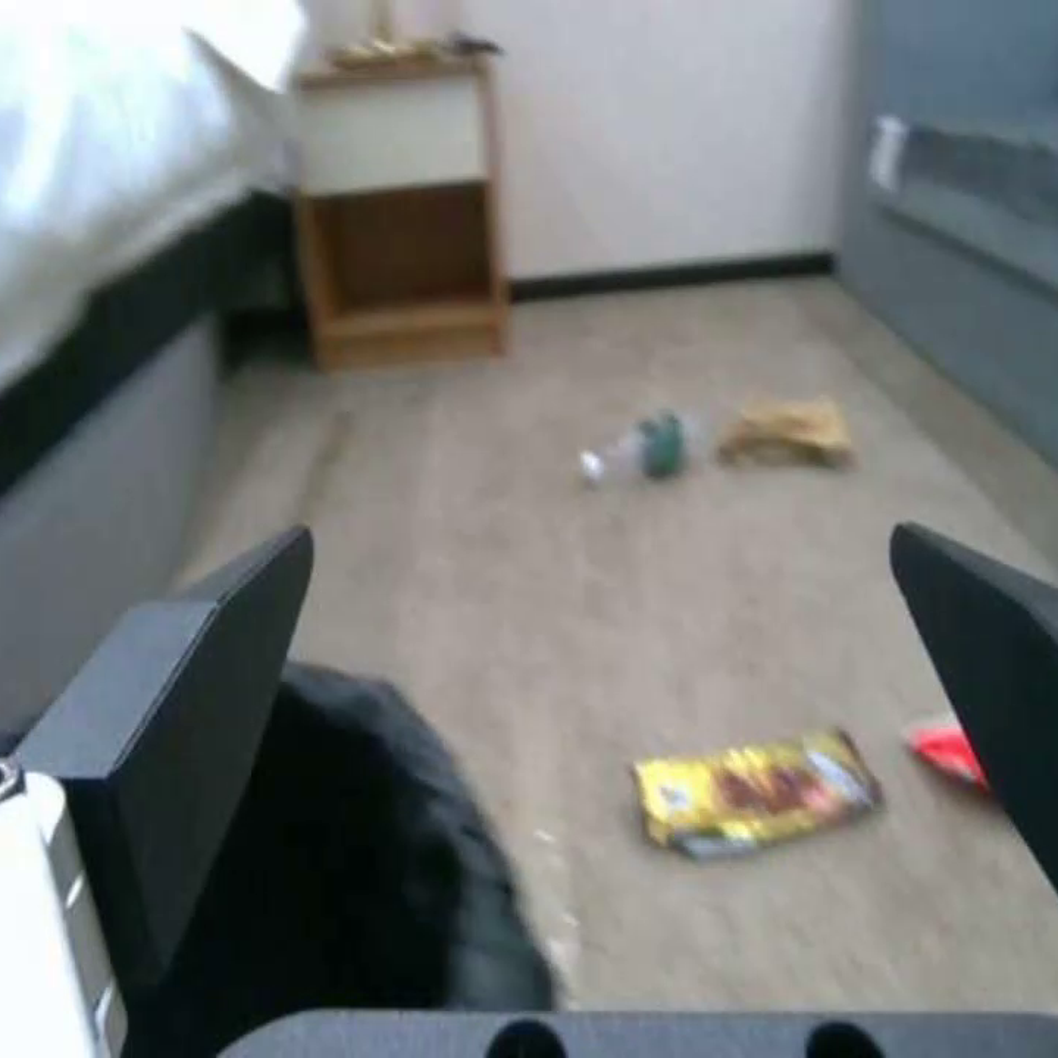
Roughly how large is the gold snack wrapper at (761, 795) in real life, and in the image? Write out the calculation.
Real span ≈ 20.5 cm
Edges: (642, 815), (875, 777)
Apparent span = √((875 − 642)² + (815 − 777)²) = 236 px
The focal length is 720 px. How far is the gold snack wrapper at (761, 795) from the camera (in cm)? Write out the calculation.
Distance from the camera = focal length × real span ÷ apparent span = 720 × 20.5 ÷ 236 = 62.5 cm
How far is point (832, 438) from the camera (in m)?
1.052
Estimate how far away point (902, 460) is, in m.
1.065
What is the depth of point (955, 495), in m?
0.981
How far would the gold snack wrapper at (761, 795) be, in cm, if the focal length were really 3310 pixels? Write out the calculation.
Distance from the camera = focal length × real span ÷ apparent span = 3310 × 20.5 ÷ 236 = 287.5 cm
